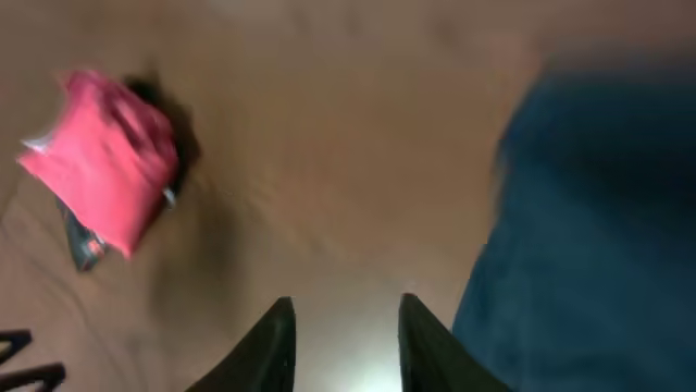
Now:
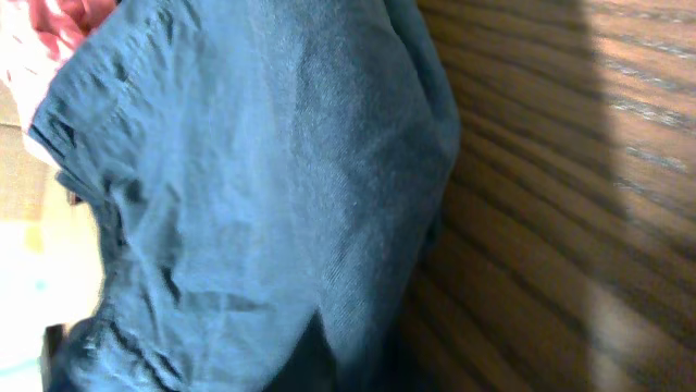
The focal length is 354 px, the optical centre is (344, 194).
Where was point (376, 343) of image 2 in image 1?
on the gripper
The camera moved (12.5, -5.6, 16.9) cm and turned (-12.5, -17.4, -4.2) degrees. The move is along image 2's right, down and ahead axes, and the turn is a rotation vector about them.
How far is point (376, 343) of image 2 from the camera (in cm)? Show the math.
Same point in image 1: it moves with the camera, so can't triangulate
Depth ≈ 6.7 cm
